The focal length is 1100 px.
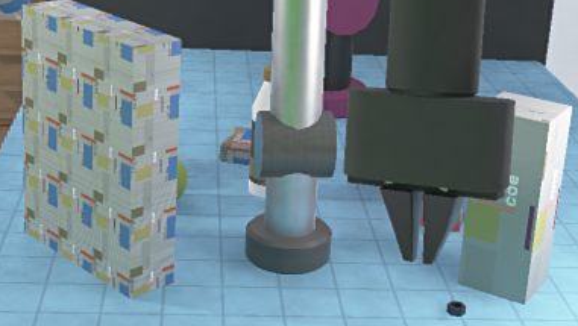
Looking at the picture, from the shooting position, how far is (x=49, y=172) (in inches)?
44.21

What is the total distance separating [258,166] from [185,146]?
1.191 feet

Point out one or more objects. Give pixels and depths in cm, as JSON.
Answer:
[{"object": "box", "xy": [525, 210], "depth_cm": 106.9}]

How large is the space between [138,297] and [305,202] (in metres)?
0.193

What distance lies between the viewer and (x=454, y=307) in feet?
3.508

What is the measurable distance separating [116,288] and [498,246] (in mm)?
379

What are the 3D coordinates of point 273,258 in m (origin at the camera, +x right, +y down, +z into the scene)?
(-0.016, 0.097, 1.122)

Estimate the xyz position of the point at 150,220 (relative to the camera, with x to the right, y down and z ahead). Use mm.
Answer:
(-132, 55, 1051)

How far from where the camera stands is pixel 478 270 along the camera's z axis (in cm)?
111.5

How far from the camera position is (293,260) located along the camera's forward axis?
44.10 inches

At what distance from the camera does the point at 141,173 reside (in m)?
1.024

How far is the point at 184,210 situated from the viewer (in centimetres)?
126.6

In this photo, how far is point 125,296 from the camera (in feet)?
3.502

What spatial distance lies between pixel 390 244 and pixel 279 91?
23.5cm

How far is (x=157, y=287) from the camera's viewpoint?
1.084 metres
